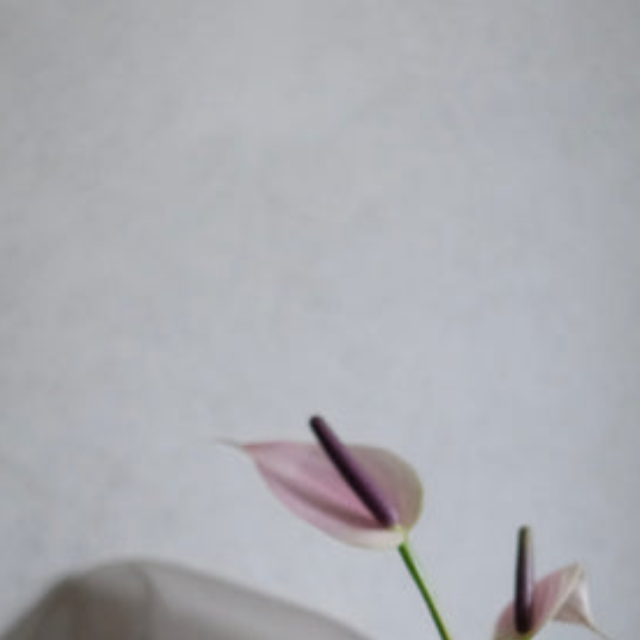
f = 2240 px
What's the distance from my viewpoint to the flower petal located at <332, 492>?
~30.9 in
